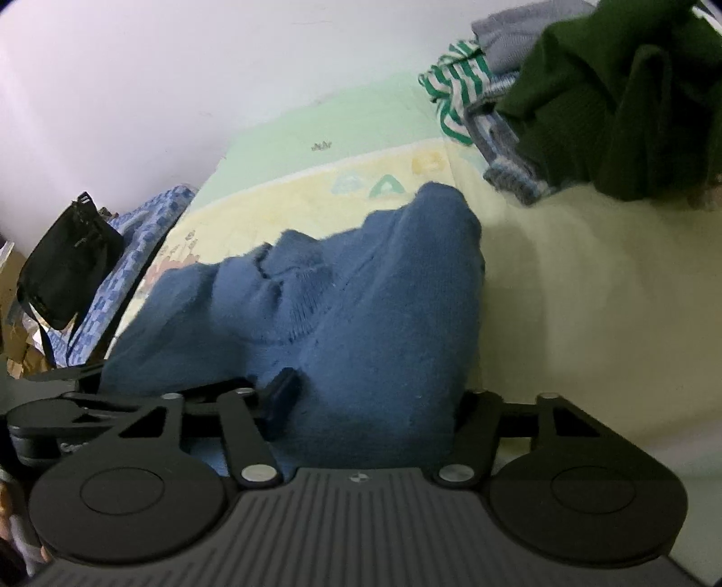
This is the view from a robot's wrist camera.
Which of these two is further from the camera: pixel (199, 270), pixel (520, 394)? pixel (199, 270)
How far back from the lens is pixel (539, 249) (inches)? 8.0
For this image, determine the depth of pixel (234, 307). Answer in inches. 6.3
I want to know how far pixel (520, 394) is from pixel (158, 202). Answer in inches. 29.1
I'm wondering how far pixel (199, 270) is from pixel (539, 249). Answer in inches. 8.7
